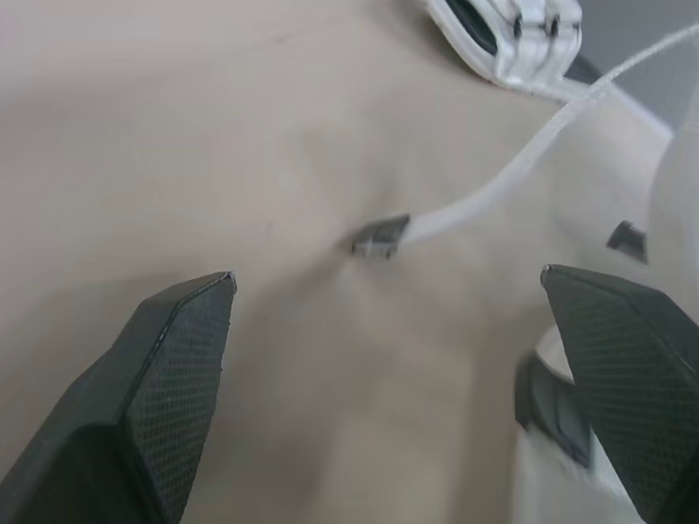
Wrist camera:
Q: How far apart are the spot at (x=299, y=226) and the spot at (x=493, y=43) in real space, point to point?
A) 36.6 in
B) 19.3 in
C) 5.4 in
D) 10.2 in
A: D) 10.2 in
Q: Determine whether the spot at (x=430, y=273) is located at a distance greater than 20 in from the camera.
A) Yes
B) No
A: B) No
Q: Checking: how far is the spot at (x=239, y=261) from my camera right now?
A) 1.8 in
B) 4.8 in
C) 2.9 in
D) 1.1 in
A: B) 4.8 in
Q: So how much further back is the spot at (x=493, y=43) than the spot at (x=636, y=421), then?
A) 9.8 in
B) 7.0 in
A: A) 9.8 in
